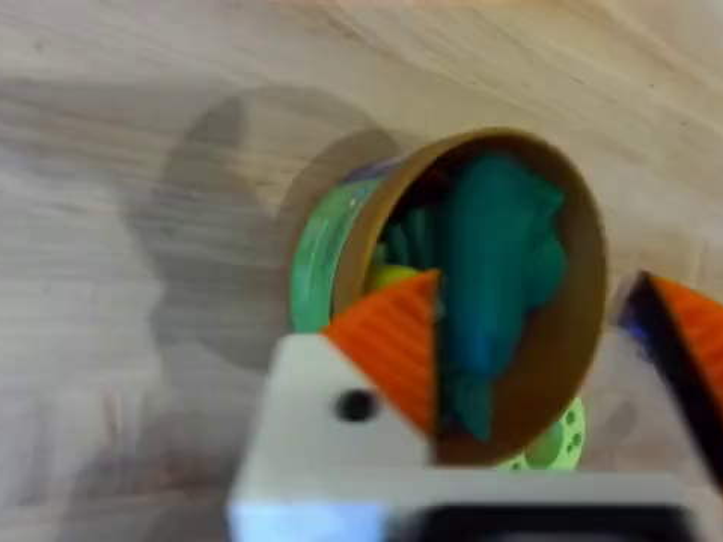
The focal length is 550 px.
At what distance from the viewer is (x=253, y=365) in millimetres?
273

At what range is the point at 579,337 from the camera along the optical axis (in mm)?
259

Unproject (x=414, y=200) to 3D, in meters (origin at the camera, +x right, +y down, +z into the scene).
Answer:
(0.024, -0.032, 0.247)

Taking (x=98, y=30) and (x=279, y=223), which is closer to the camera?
(x=98, y=30)

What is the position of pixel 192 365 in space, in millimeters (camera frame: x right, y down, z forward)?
(-78, 44, 259)

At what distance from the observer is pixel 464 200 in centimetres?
23.7

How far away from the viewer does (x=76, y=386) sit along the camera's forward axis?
23.6 centimetres

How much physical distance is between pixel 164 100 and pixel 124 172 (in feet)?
0.12

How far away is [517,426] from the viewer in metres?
0.25

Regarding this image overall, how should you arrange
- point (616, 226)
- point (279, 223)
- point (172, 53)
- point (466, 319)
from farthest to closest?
point (616, 226), point (279, 223), point (172, 53), point (466, 319)

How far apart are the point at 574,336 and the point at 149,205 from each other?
20.5 cm

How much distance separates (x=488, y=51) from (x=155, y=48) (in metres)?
0.19

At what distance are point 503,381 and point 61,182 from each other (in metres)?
0.22

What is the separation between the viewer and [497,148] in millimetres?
232

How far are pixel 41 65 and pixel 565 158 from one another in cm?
21.3

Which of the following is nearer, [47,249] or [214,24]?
[47,249]

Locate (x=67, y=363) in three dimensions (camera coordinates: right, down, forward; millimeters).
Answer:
(-121, 38, 233)

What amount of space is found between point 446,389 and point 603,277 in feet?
0.31

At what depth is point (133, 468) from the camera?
0.25 meters

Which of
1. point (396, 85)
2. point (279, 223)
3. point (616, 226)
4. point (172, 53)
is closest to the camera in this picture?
point (172, 53)

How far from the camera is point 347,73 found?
0.28m

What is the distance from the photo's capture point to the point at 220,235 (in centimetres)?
26.0

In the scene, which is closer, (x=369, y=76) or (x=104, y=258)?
(x=104, y=258)
